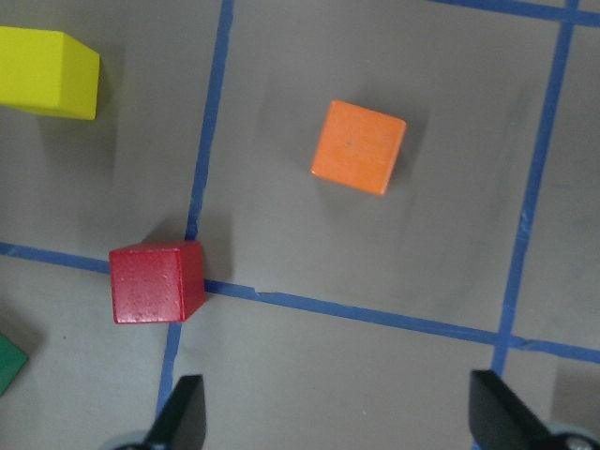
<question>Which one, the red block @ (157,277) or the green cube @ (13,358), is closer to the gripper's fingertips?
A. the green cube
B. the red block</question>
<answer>B</answer>
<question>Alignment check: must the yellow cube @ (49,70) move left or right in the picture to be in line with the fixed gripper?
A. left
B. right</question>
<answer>B</answer>
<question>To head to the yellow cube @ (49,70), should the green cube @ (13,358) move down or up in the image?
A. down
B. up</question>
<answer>B</answer>
